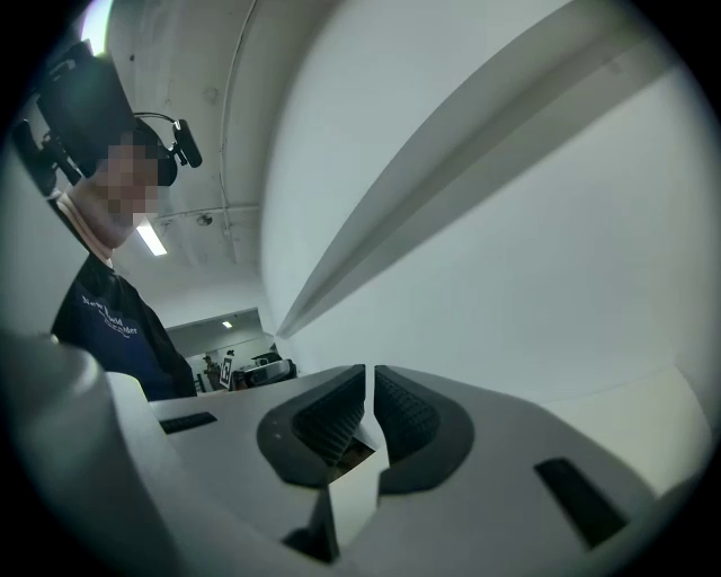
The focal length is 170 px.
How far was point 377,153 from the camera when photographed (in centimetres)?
36.2

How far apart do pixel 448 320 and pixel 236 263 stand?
3.820m

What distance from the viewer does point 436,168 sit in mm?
415

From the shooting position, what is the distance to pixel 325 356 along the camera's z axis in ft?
4.572

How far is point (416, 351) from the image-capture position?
0.610 metres

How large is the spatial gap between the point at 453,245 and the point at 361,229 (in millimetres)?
329

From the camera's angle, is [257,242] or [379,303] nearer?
[379,303]

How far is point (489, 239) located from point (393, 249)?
0.324m

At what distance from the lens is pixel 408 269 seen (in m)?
0.575

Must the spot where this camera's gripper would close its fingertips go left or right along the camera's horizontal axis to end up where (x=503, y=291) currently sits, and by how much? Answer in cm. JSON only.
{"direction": "right", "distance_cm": 34.6}

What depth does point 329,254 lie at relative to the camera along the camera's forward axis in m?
0.692

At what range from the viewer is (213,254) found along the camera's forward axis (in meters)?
2.633

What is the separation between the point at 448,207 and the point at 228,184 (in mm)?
2352

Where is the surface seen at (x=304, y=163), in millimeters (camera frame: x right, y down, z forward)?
(-292, -582, 696)

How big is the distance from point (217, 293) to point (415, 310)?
139.35 inches

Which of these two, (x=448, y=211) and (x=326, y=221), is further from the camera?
(x=326, y=221)

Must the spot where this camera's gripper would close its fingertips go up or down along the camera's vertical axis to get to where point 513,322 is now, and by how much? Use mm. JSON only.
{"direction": "down", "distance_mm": 44}

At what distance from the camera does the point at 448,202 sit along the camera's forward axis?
418 millimetres

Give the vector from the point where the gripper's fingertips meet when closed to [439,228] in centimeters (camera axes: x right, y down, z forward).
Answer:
(22.5, -21.5, 35.1)

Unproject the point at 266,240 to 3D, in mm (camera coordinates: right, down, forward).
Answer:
(-1138, -501, 1766)

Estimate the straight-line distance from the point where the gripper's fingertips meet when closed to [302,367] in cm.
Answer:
262.9

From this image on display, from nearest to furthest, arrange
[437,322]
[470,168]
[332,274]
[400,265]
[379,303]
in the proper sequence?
[470,168] → [437,322] → [400,265] → [379,303] → [332,274]

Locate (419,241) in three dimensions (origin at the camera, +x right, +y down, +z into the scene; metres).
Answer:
(0.175, -0.135, 0.520)

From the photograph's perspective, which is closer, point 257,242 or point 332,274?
point 332,274

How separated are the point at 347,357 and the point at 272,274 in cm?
131.8

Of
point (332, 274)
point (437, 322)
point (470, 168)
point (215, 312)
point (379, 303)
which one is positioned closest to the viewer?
point (470, 168)

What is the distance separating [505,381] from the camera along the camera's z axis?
35.7 centimetres
